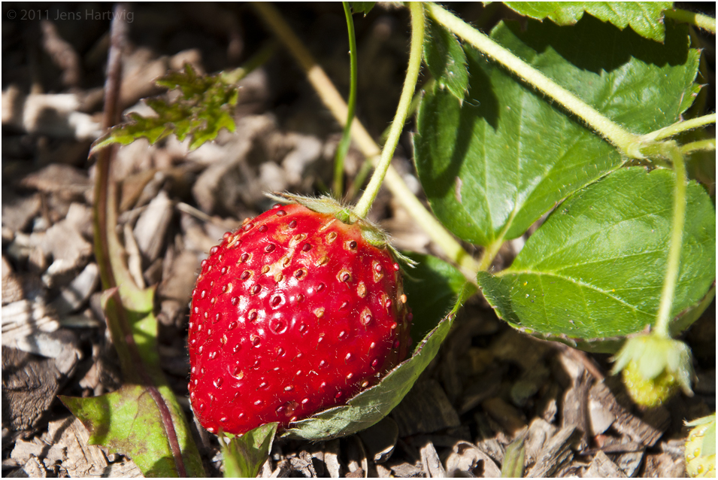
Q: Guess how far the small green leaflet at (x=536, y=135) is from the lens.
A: 11.8 cm
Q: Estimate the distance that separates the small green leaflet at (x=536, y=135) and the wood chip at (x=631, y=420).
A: 4.6 cm
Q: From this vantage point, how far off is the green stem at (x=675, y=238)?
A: 9.4 cm
